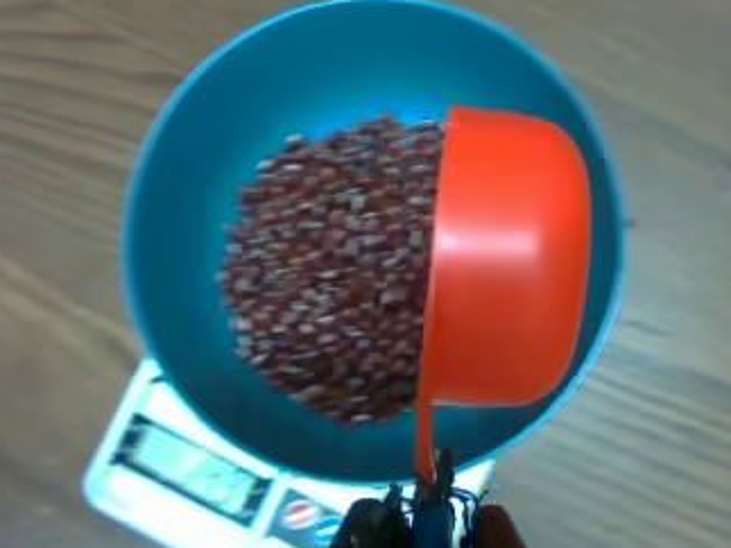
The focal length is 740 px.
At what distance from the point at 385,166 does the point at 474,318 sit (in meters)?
0.181

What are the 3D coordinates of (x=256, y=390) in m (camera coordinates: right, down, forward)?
(-0.040, 0.044, 0.285)

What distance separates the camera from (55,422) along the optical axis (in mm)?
348

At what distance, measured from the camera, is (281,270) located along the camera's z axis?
0.967 ft

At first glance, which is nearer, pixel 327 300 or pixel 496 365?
pixel 496 365

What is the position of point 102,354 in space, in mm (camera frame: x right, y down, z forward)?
(-118, 37, 352)

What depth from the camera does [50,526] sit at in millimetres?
341

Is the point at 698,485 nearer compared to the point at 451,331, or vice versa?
the point at 451,331

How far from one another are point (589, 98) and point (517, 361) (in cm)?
25.4

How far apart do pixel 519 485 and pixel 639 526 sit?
57mm

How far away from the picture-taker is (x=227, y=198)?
30.2 cm

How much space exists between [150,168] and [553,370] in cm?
17.2

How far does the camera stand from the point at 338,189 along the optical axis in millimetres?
300

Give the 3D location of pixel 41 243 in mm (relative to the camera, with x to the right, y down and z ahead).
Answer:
(-150, -14, 363)

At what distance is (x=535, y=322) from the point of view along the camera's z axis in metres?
0.131

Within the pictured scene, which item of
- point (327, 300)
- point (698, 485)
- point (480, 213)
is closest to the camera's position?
point (480, 213)

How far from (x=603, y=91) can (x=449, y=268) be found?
26.1cm

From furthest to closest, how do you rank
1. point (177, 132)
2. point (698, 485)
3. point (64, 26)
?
point (64, 26) > point (698, 485) > point (177, 132)

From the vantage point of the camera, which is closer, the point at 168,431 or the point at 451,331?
the point at 451,331

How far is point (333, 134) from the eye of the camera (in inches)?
12.22

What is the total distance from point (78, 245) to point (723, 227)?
30.6 cm

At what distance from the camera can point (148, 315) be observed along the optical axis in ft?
0.828

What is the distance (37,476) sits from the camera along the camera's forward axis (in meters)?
0.345
